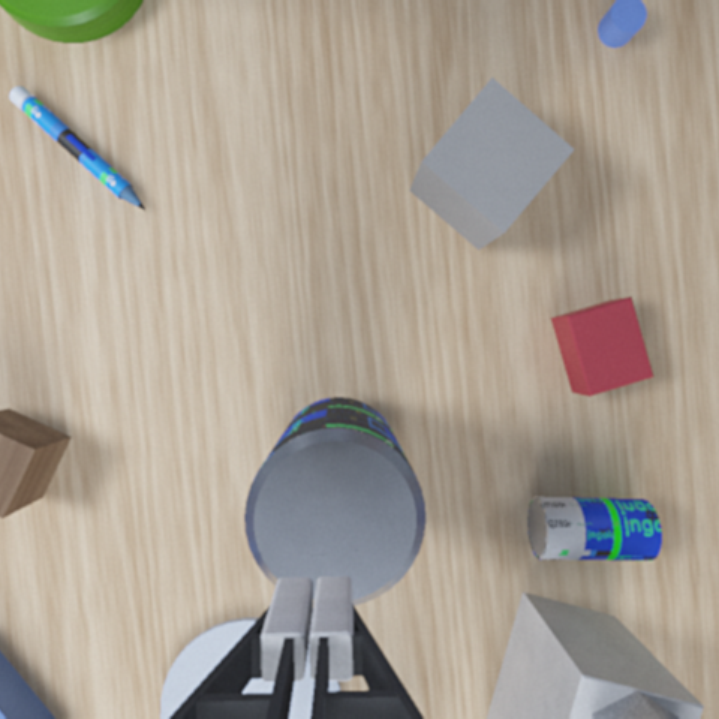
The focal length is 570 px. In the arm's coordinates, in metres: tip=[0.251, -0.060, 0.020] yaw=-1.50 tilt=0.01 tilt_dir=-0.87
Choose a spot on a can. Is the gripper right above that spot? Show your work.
Can: pixel (336, 501)
Going straight down, the gripper lands at: (322, 534)
Error right in the image ≈ 0.005 m
Error up in the image ≈ 0.012 m
Image right, in the arm's axes = (cos(yaw), sin(yaw)) = (cos(-1.50), sin(-1.50)) = (0.071, -0.997)
Image up, in the arm's axes = (-sin(yaw), cos(yaw)) = (0.997, 0.071)
Move = error right × image right + error up × image up = 0.005 × (0.071, -0.997) + 0.012 × (0.997, 0.071) = (0.012, -0.004) m
Goal = tip + move = (0.251, -0.060) + (0.012, -0.004) = (0.263, -0.064) m
Distance to move = √(0.012² + (-0.004)²) = 0.013 m
Lined up (within 0.02 m)? 0.013 < 0.02, so yes
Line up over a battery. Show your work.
Battery: pixel (593, 529)
Going straight down, the gripper lands at: (322, 534)
Error right in the image ≈ 0.138 m
Error up in the image ≈ -0.031 m
Image right, in the arm's axes = (cos(yaw), sin(yaw)) = (cos(-1.50), sin(-1.50)) = (0.071, -0.997)
Image up, in the arm's axes = (-sin(yaw), cos(yaw)) = (0.997, 0.071)
Move = error right × image right + error up × image up = 0.138 × (0.071, -0.997) + (-0.031) × (0.997, 0.071) = (-0.021, -0.140) m
Goal = tip + move = (0.251, -0.060) + (-0.021, -0.140) = (0.230, -0.200) m
Distance to move = √((-0.021)² + (-0.140)²) = 0.142 m
Lined up before moving (within 0.02 m)? 0.142 ≥ 0.02, so no
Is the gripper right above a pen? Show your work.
Pen: pixel (74, 146)
Going straight down, the gripper lands at: (322, 534)
Error right in the image ≈ -0.135 m
Error up in the image ≈ 0.174 m
Image right, in the arm's axes = (cos(yaw), sin(yaw)) = (cos(-1.50), sin(-1.50)) = (0.071, -0.997)
Image up, in the arm's axes = (-sin(yaw), cos(yaw)) = (0.997, 0.071)
Move = error right × image right + error up × image up = -0.135 × (0.071, -0.997) + 0.174 × (0.997, 0.071) = (0.164, 0.147) m
Goal = tip + move = (0.251, -0.060) + (0.164, 0.147) = (0.415, 0.087) m
Distance to move = √(0.164² + 0.147²) = 0.220 m
Lined up (within 0.02 m)? 0.220 ≥ 0.02, so no
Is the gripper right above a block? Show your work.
Block: pixel (602, 346)
Going straight down, the gripper lands at: (322, 534)
Error right in the image ≈ 0.146 m
Error up in the image ≈ 0.064 m
Image right, in the arm's axes = (cos(yaw), sin(yaw)) = (cos(-1.50), sin(-1.50)) = (0.071, -0.997)
Image up, in the arm's axes = (-sin(yaw), cos(yaw)) = (0.997, 0.071)
Move = error right × image right + error up × image up = 0.146 × (0.071, -0.997) + 0.064 × (0.997, 0.071) = (0.074, -0.141) m
Goal = tip + move = (0.251, -0.060) + (0.074, -0.141) = (0.325, -0.201) m
Distance to move = √(0.074² + (-0.141)²) = 0.159 m
Lined up (within 0.02 m)? 0.159 ≥ 0.02, so no
